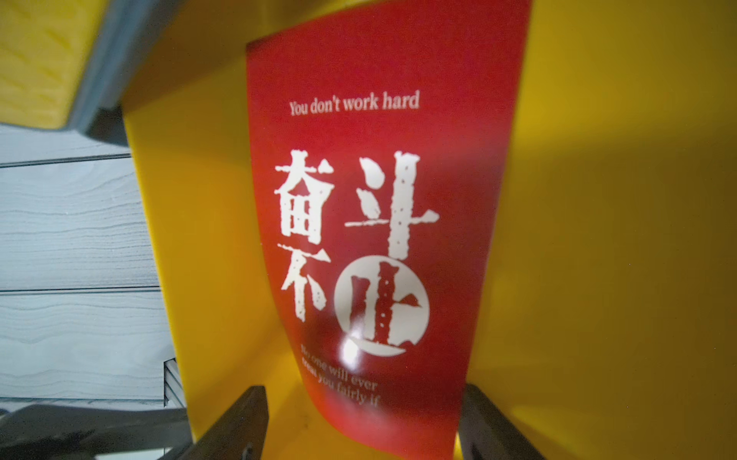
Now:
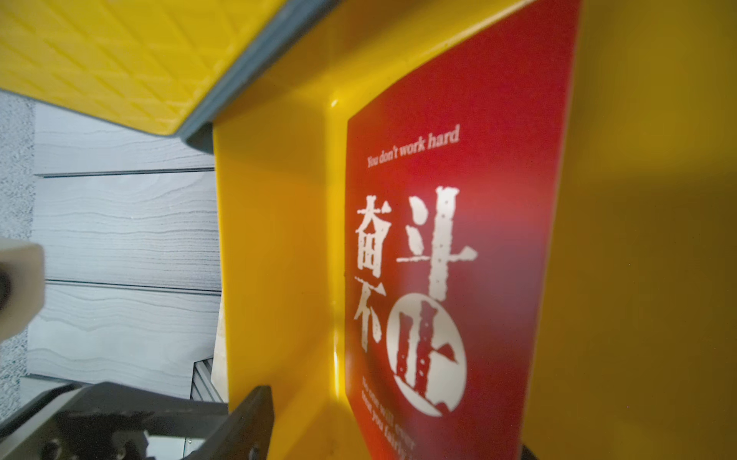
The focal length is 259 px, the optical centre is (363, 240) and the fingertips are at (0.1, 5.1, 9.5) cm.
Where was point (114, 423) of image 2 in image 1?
[47, 449]
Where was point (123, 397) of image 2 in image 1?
[54, 419]
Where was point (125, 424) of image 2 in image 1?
[61, 449]
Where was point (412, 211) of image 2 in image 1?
[364, 174]
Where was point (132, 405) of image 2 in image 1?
[66, 427]
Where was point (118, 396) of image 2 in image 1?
[49, 419]
